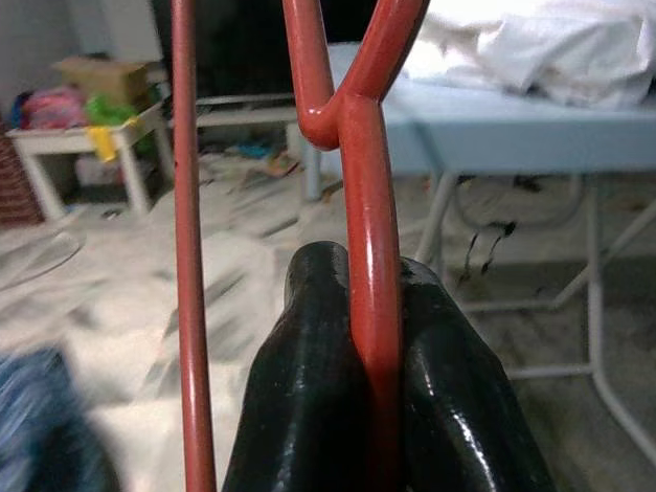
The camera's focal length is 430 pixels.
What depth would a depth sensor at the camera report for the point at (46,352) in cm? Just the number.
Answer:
26.6
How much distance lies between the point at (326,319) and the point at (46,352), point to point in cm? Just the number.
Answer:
27.3
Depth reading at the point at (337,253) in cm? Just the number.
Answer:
8.3
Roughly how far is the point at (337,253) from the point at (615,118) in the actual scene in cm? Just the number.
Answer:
30.3
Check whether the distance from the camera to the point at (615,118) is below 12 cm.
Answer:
no
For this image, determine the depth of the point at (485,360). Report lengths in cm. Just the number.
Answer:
6.0
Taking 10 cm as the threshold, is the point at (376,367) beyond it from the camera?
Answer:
no
